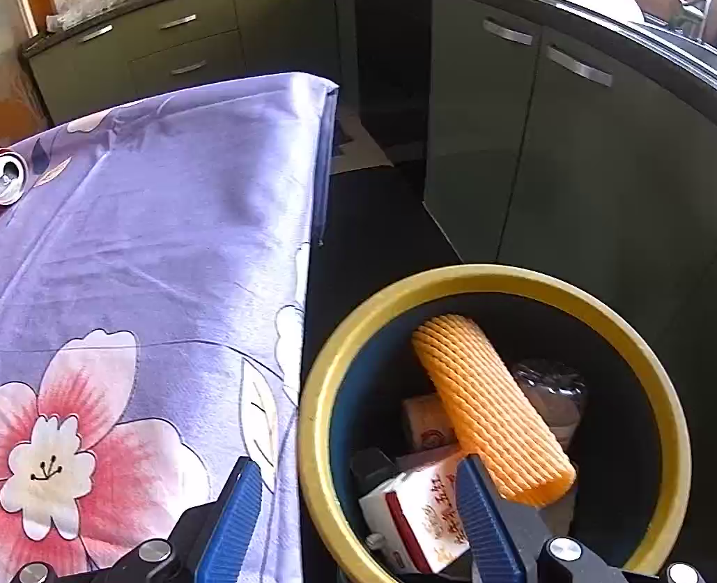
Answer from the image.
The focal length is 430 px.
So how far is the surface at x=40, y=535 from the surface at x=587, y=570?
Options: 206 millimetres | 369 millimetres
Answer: 206 millimetres
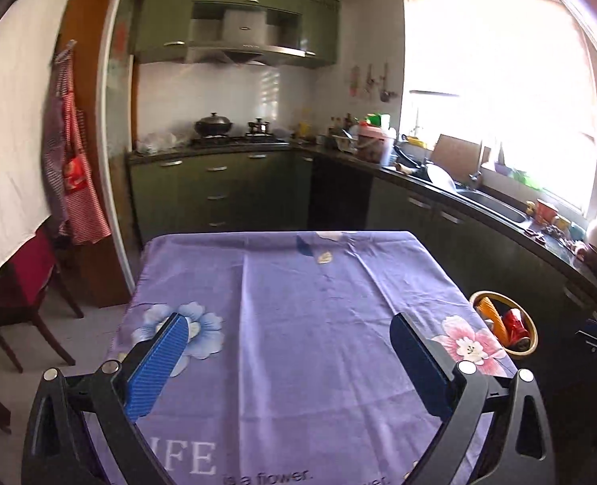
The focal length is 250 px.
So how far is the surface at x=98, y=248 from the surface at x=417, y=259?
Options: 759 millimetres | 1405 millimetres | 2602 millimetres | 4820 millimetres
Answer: 1405 millimetres
